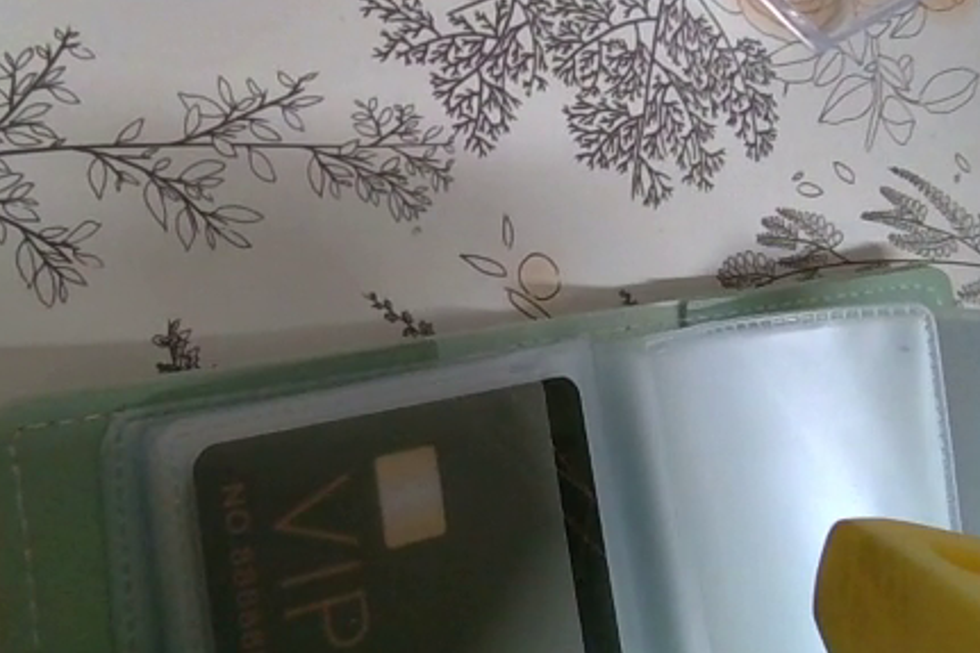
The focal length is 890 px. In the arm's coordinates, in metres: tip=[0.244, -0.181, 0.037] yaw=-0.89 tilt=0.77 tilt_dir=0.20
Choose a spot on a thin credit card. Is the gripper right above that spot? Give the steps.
Thin credit card: at (392, 592)
Spot straight below the gripper: (352, 553)
Error right in the picture ≈ 0.005 m
Error up in the picture ≈ -0.005 m
Picture right, in the arm's axes = (cos(yaw), sin(yaw)) = (cos(-0.89), sin(-0.89)) = (0.629, -0.777)
Picture up, in the arm's axes = (-sin(yaw), cos(yaw)) = (0.777, 0.629)
Move = error right × picture right + error up × picture up = 0.005 × (0.629, -0.777) + (-0.005) × (0.777, 0.629) = (-0.001, -0.007) m
New position = tip + move = (0.244, -0.181) + (-0.001, -0.007) = (0.243, -0.188) m
Distance to move = √((-0.001)² + (-0.007)²) = 0.007 m
Lined up (within 0.02 m)? 0.007 < 0.02, so yes
